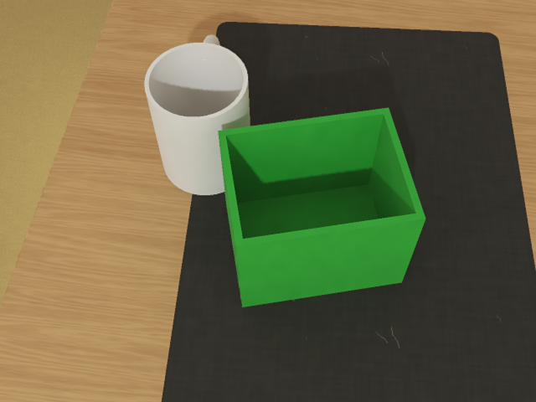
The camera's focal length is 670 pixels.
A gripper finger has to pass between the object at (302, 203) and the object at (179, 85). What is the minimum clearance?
1cm
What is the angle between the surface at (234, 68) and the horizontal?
90 degrees
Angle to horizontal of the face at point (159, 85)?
90 degrees
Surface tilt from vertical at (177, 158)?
0 degrees
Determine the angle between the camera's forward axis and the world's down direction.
32 degrees
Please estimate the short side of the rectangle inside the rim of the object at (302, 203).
8cm
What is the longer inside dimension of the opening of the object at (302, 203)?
11cm
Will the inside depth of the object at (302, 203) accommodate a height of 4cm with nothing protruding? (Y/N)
Y
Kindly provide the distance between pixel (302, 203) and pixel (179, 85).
13cm
